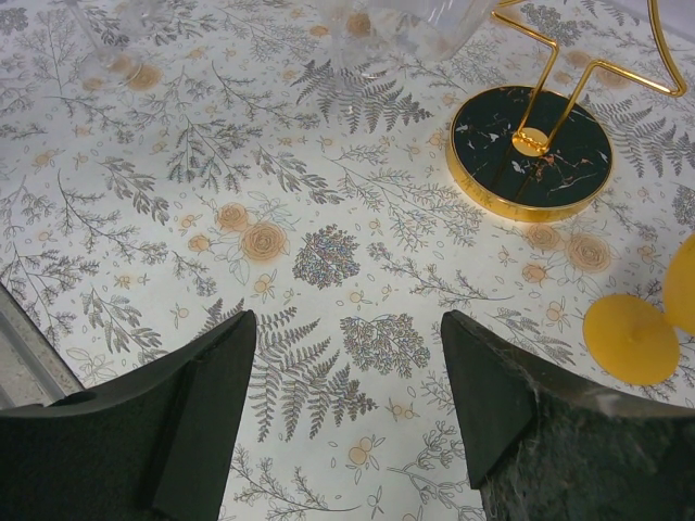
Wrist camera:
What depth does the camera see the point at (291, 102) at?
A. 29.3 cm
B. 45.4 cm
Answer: B
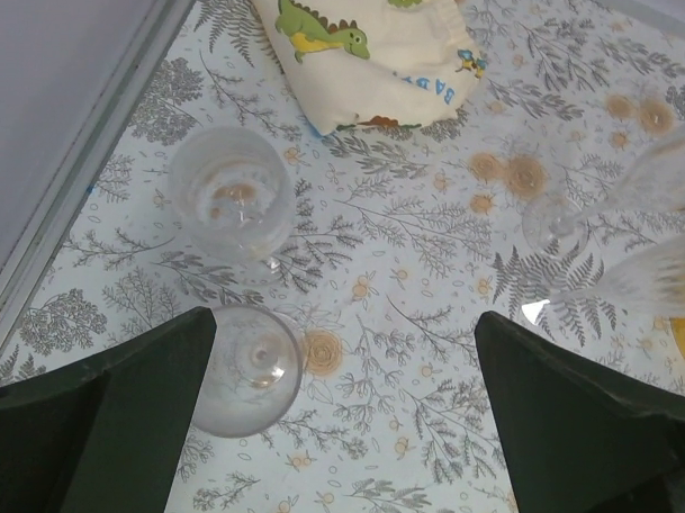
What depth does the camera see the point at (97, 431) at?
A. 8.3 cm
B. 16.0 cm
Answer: A
